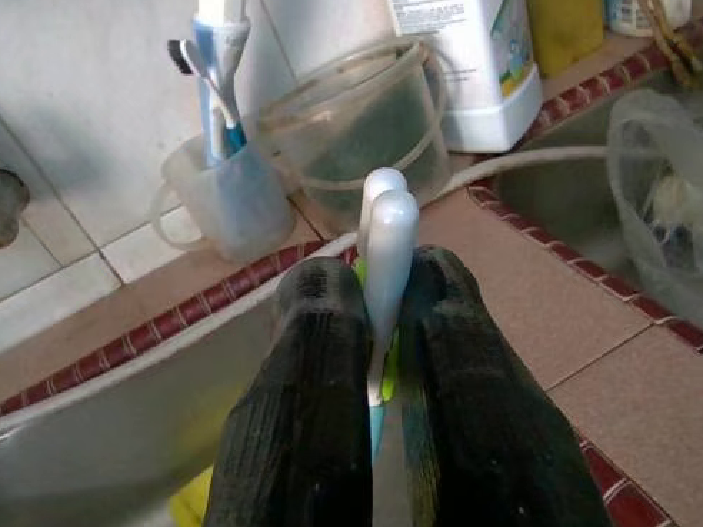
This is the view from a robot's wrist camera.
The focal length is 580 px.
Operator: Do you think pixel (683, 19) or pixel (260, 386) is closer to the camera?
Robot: Pixel (260, 386).
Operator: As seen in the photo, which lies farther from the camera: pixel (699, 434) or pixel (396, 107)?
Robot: Pixel (396, 107).
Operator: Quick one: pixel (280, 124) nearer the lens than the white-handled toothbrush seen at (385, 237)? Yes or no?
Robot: No.
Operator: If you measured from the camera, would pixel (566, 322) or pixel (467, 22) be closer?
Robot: Pixel (566, 322).
